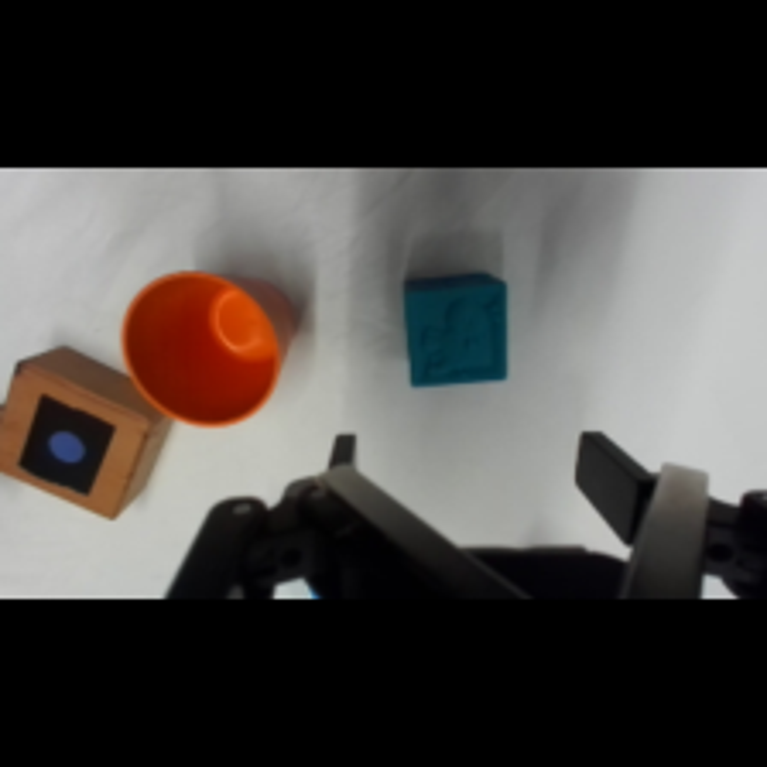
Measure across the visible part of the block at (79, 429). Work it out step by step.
Real span ~ 9.1 cm
Endpoints: (54, 491), (106, 368)
Span in the image = sqrt((106 - 54)**2 + (491 - 368)**2) = 134 px
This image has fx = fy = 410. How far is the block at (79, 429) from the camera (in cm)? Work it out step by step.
Distance = focal length * real span / span in the image = 410 * 9.1 / 134 = 27.8 cm
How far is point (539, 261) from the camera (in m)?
0.265
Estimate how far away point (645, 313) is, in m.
0.274
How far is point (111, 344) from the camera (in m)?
0.288
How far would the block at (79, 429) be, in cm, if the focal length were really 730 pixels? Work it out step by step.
Distance = focal length * real span / span in the image = 730 * 9.1 / 134 = 49.6 cm
